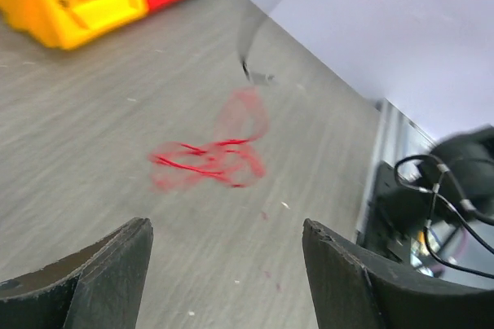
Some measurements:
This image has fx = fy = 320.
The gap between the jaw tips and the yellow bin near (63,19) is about 9.5 in.
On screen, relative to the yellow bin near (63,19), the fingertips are lower.
